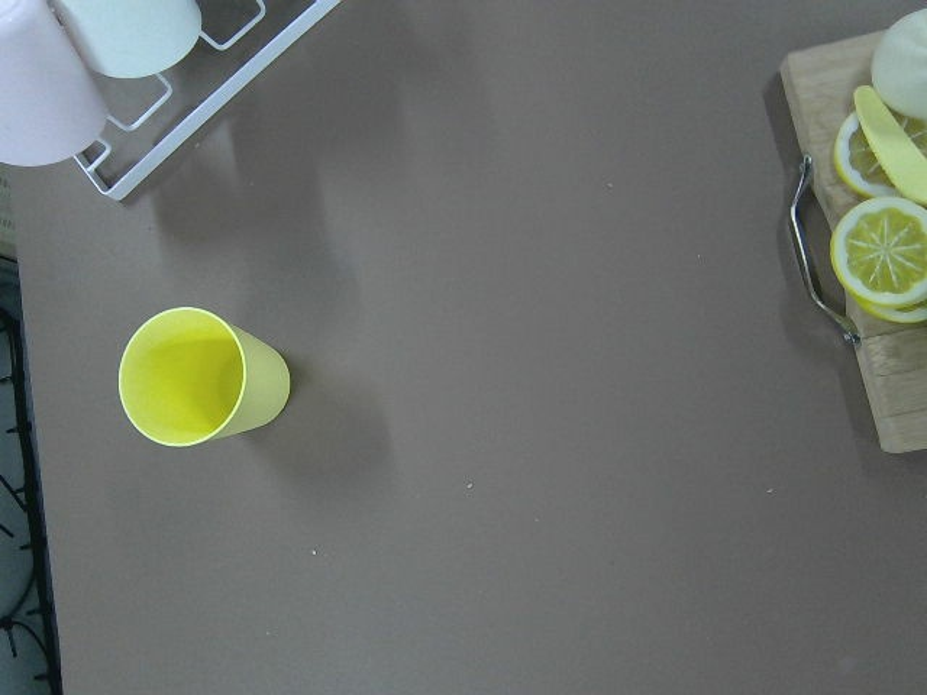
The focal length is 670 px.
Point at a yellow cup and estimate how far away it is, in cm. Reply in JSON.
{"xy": [197, 375], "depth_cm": 42.5}
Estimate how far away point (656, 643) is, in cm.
38.6
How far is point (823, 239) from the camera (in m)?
0.397
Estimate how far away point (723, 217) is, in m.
0.408
